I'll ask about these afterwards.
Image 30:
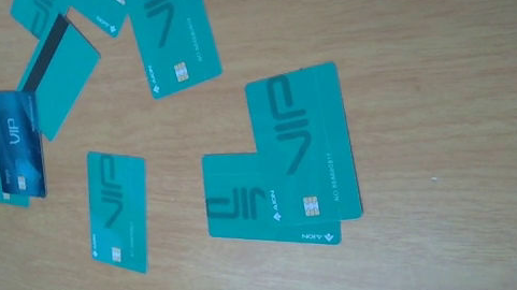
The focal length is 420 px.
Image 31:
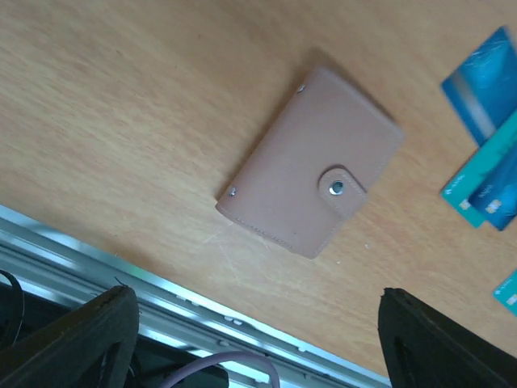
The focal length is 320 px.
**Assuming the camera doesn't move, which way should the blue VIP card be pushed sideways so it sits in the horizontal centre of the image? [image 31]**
left

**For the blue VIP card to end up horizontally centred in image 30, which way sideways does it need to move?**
right

